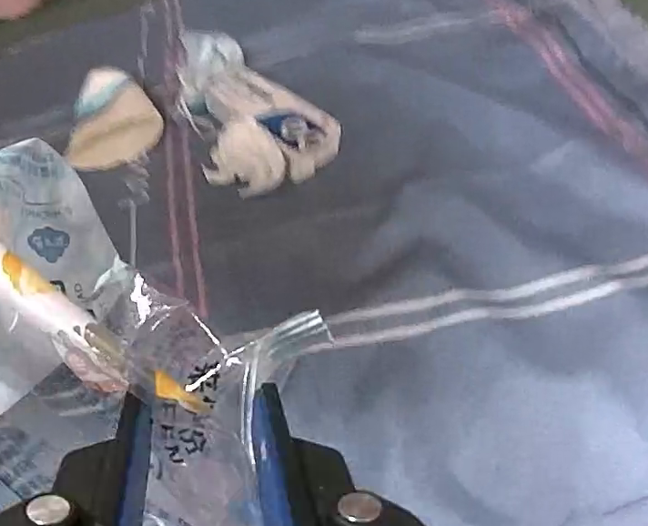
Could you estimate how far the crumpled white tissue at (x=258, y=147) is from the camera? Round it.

Looks like 37 cm.

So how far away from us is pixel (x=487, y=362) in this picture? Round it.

28 cm, roughly.

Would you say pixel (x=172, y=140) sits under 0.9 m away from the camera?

Yes

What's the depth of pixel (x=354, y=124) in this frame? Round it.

I'd estimate 41 cm.

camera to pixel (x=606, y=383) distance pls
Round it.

About 26 cm from the camera.

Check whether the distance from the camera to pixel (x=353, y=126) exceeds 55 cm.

No

